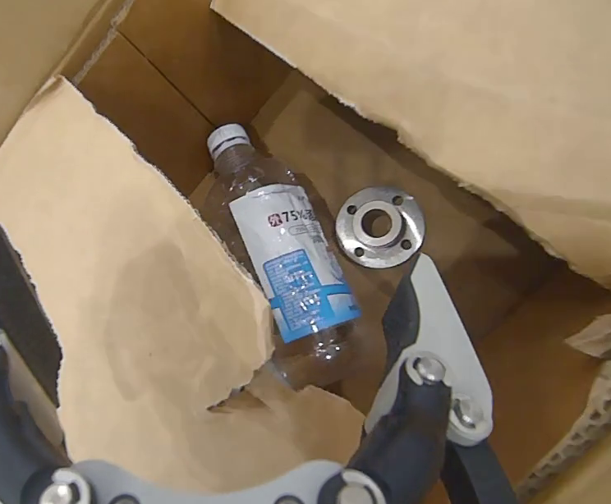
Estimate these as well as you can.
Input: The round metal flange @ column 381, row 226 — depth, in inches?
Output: 11.6
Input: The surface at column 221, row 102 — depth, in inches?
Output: 11.1
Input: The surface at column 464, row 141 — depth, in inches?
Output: 6.4
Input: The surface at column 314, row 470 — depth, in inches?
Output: 2.6
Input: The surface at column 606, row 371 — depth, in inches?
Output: 4.8
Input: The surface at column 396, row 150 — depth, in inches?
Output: 11.7
